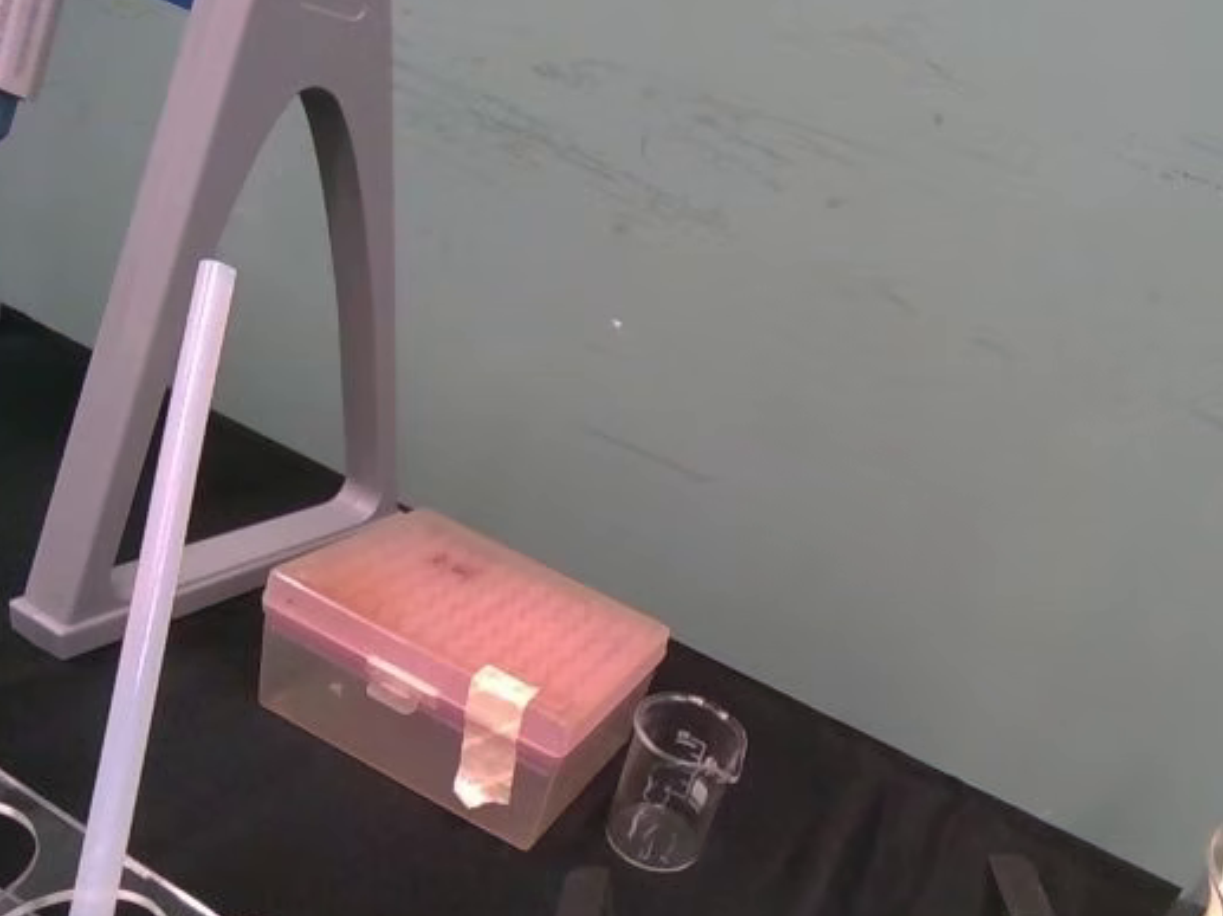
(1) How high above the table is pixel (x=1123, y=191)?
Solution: about 10.3 inches
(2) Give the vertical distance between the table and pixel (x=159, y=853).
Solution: about 0.0 inches
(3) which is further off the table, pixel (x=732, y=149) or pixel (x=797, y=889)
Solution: pixel (x=732, y=149)
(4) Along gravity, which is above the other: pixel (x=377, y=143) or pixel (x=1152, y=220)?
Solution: pixel (x=1152, y=220)
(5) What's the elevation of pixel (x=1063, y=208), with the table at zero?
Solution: about 9.5 inches
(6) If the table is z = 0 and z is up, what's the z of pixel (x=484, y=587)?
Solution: about 2.0 inches
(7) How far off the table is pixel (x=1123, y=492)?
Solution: about 3.6 inches
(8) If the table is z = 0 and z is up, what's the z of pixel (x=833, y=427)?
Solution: about 2.1 inches
